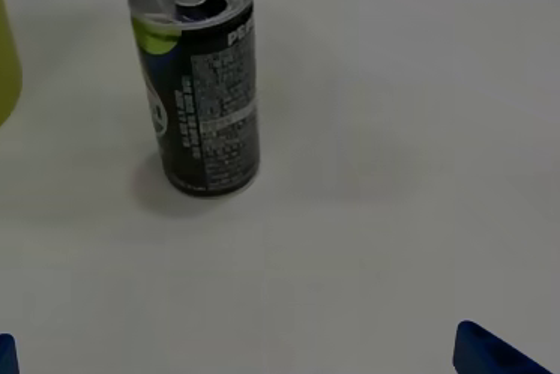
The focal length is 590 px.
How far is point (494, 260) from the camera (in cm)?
26.4
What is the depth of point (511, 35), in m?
0.382
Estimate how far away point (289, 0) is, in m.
0.428
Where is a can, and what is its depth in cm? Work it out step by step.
Pixel: (195, 80)
Opposite edges: (146, 88), (256, 70)
Apparent span = √((256 - 146)² + (88 - 70)²) = 111 px
Actual span ≈ 4.9 cm
Distance = focal length × actual span / apparent span = 590 × 4.9 / 111 = 26.0 cm
